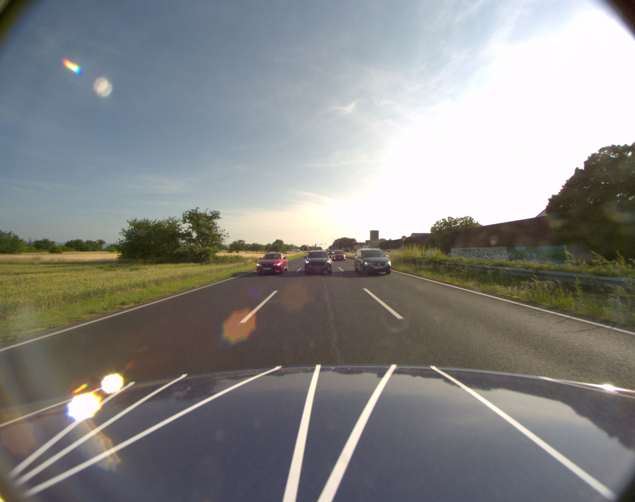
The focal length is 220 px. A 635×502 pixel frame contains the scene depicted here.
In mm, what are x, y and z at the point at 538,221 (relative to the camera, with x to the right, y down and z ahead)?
(30662, -4456, 31158)

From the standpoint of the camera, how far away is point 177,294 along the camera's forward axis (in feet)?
30.9

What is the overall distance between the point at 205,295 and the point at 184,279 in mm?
9025

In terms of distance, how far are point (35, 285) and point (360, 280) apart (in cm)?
1675

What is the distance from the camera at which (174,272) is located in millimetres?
17786

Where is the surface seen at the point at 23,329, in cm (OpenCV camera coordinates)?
(-699, 178, 527)

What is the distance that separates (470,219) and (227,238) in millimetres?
50436

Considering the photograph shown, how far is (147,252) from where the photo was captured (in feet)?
117

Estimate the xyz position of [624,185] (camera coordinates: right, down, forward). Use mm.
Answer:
(26182, -5832, 19127)

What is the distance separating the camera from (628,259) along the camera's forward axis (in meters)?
21.9

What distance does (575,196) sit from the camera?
22.7m

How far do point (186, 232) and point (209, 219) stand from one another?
4.76m

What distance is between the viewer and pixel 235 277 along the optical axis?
1537cm

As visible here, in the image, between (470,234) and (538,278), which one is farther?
(470,234)

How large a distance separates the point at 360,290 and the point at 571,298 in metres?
6.17

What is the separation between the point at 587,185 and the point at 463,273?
72.5 ft

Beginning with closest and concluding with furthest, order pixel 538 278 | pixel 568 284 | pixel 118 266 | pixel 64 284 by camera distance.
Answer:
1. pixel 568 284
2. pixel 538 278
3. pixel 64 284
4. pixel 118 266

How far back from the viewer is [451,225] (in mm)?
49933

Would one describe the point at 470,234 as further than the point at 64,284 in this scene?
Yes

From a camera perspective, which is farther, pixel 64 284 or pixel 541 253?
pixel 541 253

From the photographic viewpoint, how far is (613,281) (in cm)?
575

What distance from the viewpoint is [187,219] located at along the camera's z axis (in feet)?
124

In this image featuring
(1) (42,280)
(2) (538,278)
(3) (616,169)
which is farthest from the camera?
(3) (616,169)
